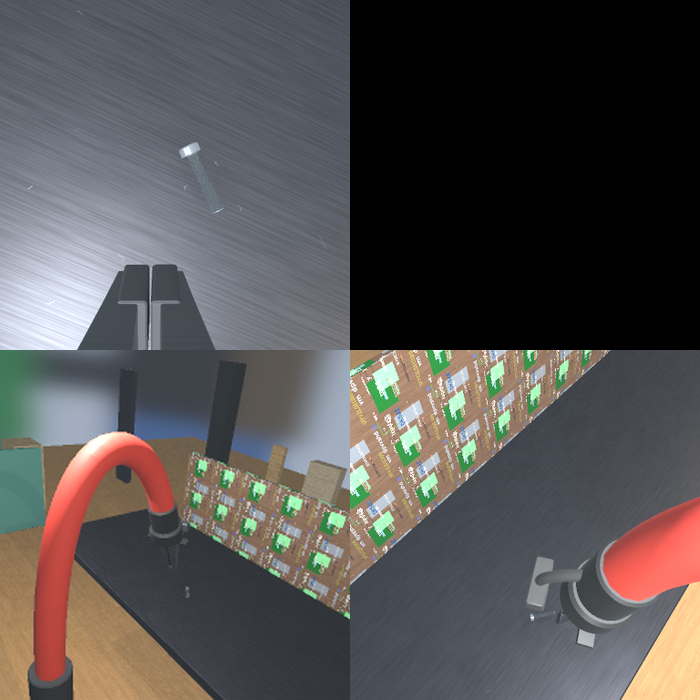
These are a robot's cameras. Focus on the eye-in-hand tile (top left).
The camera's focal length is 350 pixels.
[INFO] camera range to the spot at pixel <75, 33>: 21.1 cm
[INFO] camera range to the bolt at pixel <201, 175>: 20.6 cm
[INFO] camera range to the spot at pixel <235, 311>: 21.2 cm
